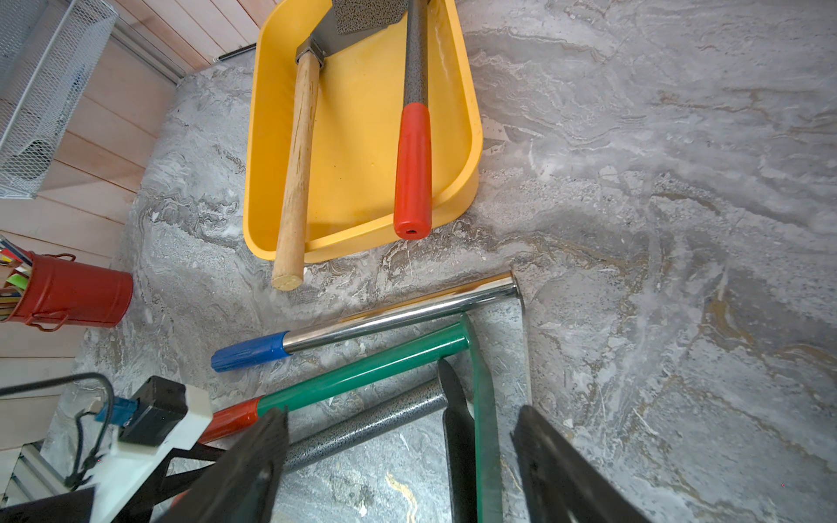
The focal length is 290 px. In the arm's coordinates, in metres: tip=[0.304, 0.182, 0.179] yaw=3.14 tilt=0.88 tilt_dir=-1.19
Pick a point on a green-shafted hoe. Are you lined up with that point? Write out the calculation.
Green-shafted hoe: at (362, 373)
Spot straight below the gripper: (486, 392)
Offset right in the image ≈ -0.109 m
Offset up in the image ≈ 0.012 m
Image right, in the arm's axes = (cos(yaw), sin(yaw)) = (cos(3.14), sin(3.14)) = (-1.000, 0.002)
Image up, in the arm's axes = (-sin(yaw), cos(yaw)) = (-0.002, -1.000)
Move = offset right · image right + offset up · image up = -0.109 · (-1.000, 0.002) + 0.012 · (-0.002, -1.000) = (0.109, -0.012) m
New position = tip + move = (0.304, 0.182) + (0.109, -0.012) = (0.413, 0.170) m
Length of the move = √(0.109² + (-0.012)²) = 0.110 m
Lined up (within 0.02 m)? 0.110 ≥ 0.02, so no
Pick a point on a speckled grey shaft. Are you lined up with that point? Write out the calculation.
Speckled grey shaft: at (362, 430)
Spot straight below the gripper: (486, 392)
Offset right in the image ≈ -0.114 m
Offset up in the image ≈ -0.034 m
Image right, in the arm's axes = (cos(yaw), sin(yaw)) = (cos(3.14), sin(3.14)) = (-1.000, 0.002)
Image up, in the arm's axes = (-sin(yaw), cos(yaw)) = (-0.002, -1.000)
Move = offset right · image right + offset up · image up = -0.114 · (-1.000, 0.002) + (-0.034) · (-0.002, -1.000) = (0.114, 0.034) m
New position = tip + move = (0.304, 0.182) + (0.114, 0.034) = (0.418, 0.216) m
Length of the move = √(0.114² + 0.034²) = 0.119 m
Lined up (within 0.02 m)? 0.119 ≥ 0.02, so no
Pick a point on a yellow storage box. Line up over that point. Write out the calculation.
Yellow storage box: at (358, 158)
Spot straight below the gripper: (486, 392)
Offset right in the image ≈ -0.130 m
Offset up in the image ≈ 0.239 m
Image right, in the arm's axes = (cos(yaw), sin(yaw)) = (cos(3.14), sin(3.14)) = (-1.000, 0.002)
Image up, in the arm's axes = (-sin(yaw), cos(yaw)) = (-0.002, -1.000)
Move = offset right · image right + offset up · image up = -0.130 · (-1.000, 0.002) + 0.239 · (-0.002, -1.000) = (0.130, -0.239) m
New position = tip + move = (0.304, 0.182) + (0.130, -0.239) = (0.434, -0.057) m
Length of the move = √(0.130² + (-0.239)²) = 0.272 m
Lined up already (within 0.02 m)? 0.272 ≥ 0.02, so no
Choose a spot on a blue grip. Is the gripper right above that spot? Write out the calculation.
Blue grip: at (251, 352)
Spot straight below the gripper: (486, 392)
Offset right in the image ≈ -0.247 m
Offset up in the image ≈ 0.030 m
Image right, in the arm's axes = (cos(yaw), sin(yaw)) = (cos(3.14), sin(3.14)) = (-1.000, 0.002)
Image up, in the arm's axes = (-sin(yaw), cos(yaw)) = (-0.002, -1.000)
Move = offset right · image right + offset up · image up = -0.247 · (-1.000, 0.002) + 0.030 · (-0.002, -1.000) = (0.247, -0.030) m
New position = tip + move = (0.304, 0.182) + (0.247, -0.030) = (0.551, 0.152) m
Length of the move = √(0.247² + (-0.030)²) = 0.249 m
Lined up (within 0.02 m)? 0.249 ≥ 0.02, so no
